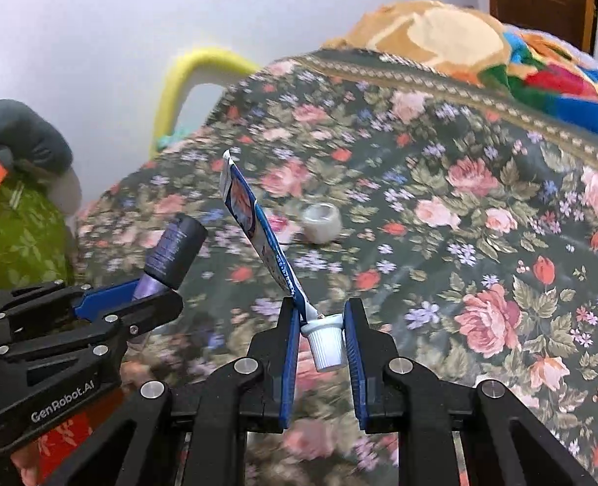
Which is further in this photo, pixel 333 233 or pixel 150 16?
pixel 150 16

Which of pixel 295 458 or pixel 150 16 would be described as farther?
pixel 150 16

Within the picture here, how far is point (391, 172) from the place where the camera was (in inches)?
13.37

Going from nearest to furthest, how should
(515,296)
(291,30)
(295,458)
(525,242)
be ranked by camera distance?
(295,458) → (515,296) → (525,242) → (291,30)

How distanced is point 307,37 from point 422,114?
1049 mm

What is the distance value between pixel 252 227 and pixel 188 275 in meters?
0.204

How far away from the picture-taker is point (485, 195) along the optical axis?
0.279 meters

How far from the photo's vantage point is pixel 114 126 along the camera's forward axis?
85.4 cm

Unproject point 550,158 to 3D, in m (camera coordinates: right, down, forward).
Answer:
(0.273, -0.091, 0.237)

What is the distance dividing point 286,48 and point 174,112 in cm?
53.8

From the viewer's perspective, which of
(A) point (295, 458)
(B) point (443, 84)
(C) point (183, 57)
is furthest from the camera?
(C) point (183, 57)

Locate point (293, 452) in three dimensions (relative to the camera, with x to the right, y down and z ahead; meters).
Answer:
(-0.006, 0.153, 0.183)

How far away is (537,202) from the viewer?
0.244m

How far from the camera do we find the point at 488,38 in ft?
1.239

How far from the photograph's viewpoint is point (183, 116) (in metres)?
0.992

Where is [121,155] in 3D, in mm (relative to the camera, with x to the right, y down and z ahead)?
(-645, -306, 927)

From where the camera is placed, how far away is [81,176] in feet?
2.821

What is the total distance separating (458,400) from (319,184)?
309 millimetres

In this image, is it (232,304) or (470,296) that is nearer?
(470,296)

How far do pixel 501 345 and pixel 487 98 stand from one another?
1.013 feet

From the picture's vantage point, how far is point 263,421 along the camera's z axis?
6.3 cm

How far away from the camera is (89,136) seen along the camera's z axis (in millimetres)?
809

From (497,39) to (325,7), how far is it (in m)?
0.971
